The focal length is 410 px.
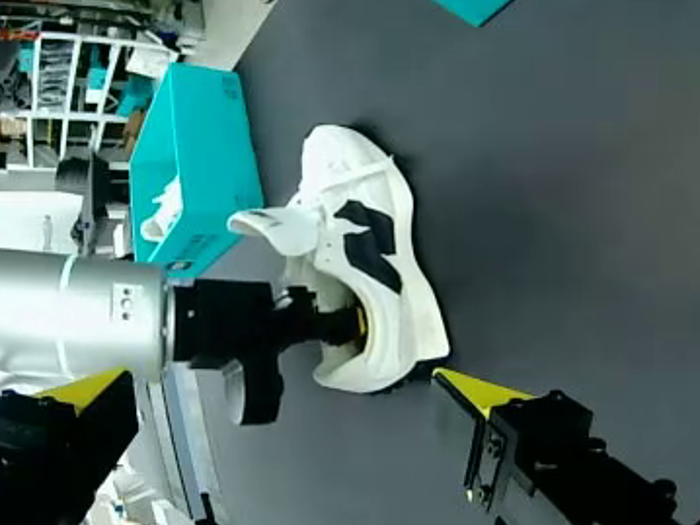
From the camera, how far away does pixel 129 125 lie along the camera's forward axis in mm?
3509

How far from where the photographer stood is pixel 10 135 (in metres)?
3.467

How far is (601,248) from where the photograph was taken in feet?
0.885

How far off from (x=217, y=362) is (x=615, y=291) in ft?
1.014

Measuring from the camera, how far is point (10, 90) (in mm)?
2503

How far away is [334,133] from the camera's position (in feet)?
1.384

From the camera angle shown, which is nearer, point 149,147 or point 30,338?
point 30,338

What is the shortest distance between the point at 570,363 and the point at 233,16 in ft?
9.793

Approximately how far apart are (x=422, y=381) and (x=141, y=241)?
707 millimetres

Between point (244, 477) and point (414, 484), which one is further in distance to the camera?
point (244, 477)

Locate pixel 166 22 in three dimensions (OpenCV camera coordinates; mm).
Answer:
(-1449, -1969, 2693)

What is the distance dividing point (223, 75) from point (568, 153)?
61.9 centimetres

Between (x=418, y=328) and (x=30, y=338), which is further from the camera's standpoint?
(x=418, y=328)

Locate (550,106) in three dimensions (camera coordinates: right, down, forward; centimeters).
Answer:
(16.8, -12.0, 28.9)

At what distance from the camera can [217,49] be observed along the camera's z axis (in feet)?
8.688

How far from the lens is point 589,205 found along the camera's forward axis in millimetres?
274

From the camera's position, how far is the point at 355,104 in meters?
0.465
